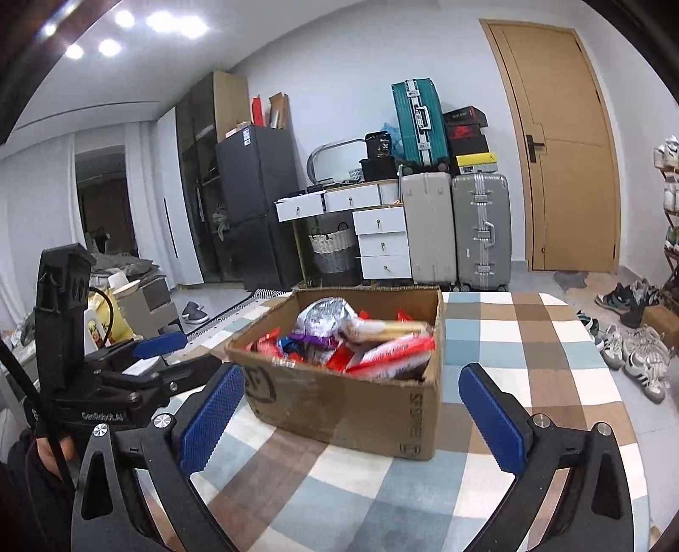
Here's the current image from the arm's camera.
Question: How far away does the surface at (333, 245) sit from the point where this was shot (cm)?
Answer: Around 212.6 centimeters.

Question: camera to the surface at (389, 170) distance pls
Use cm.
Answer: The surface at (389, 170) sits about 176.1 centimeters away.

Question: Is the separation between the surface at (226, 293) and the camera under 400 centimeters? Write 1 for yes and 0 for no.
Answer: 1

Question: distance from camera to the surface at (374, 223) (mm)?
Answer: 1897 millimeters from the camera.

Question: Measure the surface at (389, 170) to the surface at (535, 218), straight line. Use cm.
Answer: Just about 131.0 centimeters.

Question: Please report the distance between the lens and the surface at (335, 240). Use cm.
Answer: About 211.3 centimeters from the camera.

